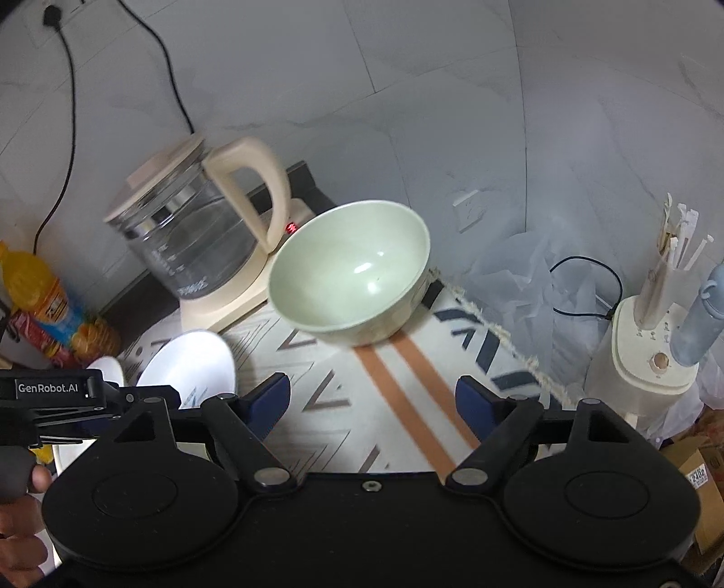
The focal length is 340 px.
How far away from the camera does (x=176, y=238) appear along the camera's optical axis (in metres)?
0.290

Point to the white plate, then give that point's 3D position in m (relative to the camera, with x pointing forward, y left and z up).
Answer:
(190, 362), at (0.346, 0.211, -0.075)

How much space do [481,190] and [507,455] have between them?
0.801 meters

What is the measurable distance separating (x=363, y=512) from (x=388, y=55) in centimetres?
60.2

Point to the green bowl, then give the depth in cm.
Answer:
[353, 271], 35.1 cm

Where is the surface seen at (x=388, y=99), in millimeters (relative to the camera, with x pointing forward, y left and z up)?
(511, -28, 344)

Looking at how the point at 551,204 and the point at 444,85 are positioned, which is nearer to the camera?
the point at 444,85

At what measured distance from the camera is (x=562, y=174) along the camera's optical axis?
0.706m

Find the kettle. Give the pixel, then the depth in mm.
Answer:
[195,225], 297 mm

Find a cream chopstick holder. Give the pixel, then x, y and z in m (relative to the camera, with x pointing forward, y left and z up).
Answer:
(654,301), at (0.396, -0.453, -0.007)

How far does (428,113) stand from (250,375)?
545 millimetres

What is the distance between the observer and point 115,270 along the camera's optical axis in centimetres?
43.2

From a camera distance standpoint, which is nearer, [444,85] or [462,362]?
[462,362]

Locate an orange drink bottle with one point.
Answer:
(40, 294)

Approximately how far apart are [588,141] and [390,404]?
699mm

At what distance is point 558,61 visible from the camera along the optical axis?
1.593ft

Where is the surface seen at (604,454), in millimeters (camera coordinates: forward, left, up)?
(53, -50, -33)

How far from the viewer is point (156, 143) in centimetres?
36.6

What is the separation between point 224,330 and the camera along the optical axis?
37.6 centimetres

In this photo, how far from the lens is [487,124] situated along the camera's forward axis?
2.134 feet

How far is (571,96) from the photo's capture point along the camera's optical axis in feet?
1.716

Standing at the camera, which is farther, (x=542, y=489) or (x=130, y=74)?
(x=130, y=74)
